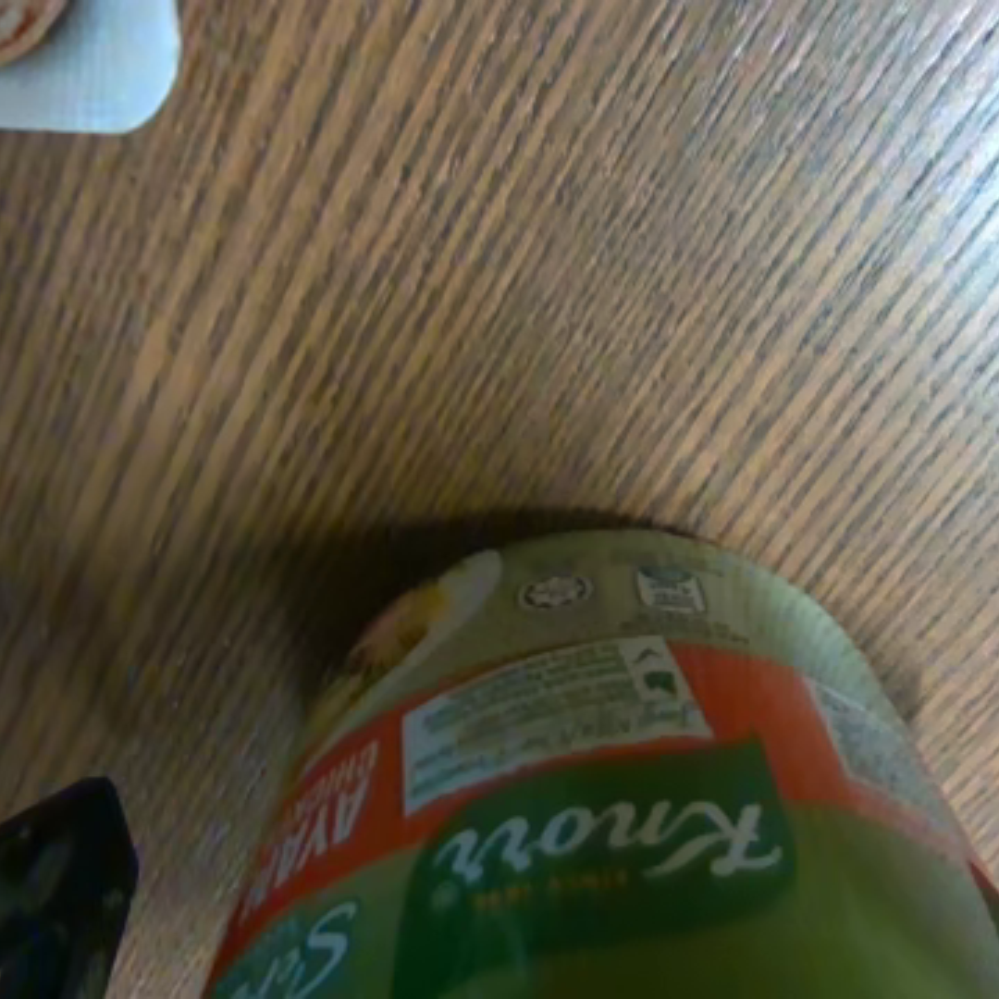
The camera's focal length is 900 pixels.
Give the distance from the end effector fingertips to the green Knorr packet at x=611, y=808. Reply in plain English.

From the end effector fingertips to the green Knorr packet at x=611, y=808 it is 42 millimeters.

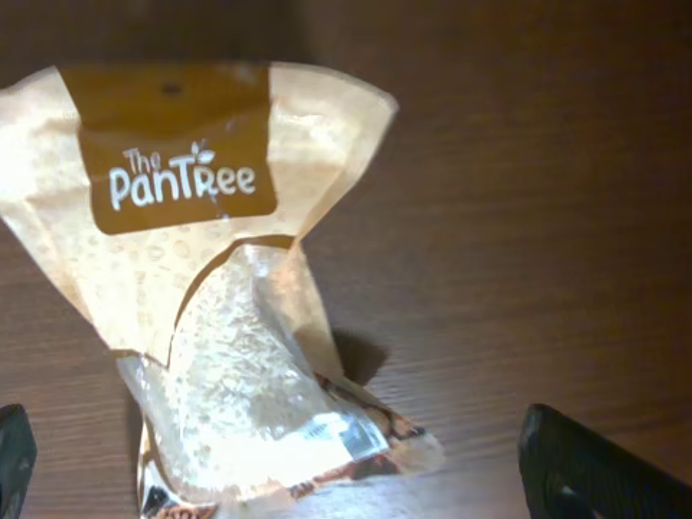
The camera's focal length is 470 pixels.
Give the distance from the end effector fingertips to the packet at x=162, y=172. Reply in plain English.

From the end effector fingertips to the packet at x=162, y=172 it is 101 millimeters.

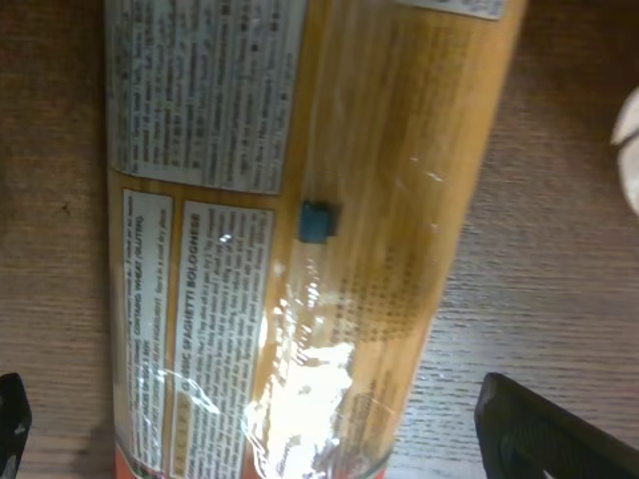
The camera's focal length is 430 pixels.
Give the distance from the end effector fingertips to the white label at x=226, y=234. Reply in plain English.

From the end effector fingertips to the white label at x=226, y=234 it is 36 millimeters.

